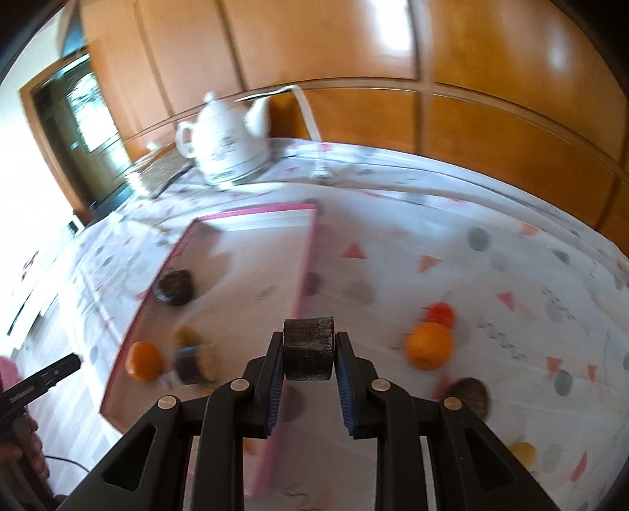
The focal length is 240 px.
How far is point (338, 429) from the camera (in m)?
0.153
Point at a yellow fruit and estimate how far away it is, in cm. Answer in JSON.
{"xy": [429, 344], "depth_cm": 15.7}
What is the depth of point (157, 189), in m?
0.525
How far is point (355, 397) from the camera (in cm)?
7.2
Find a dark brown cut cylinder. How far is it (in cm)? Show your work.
Location: (309, 339)
Edge pixels: (308, 318), (308, 380)
Size in pixels = 380 − 318 = 62 px
True size ≈ 3.1 cm
Distance = focal length × true size / size in pixels = 240 × 3.1 / 62 = 12.0 cm
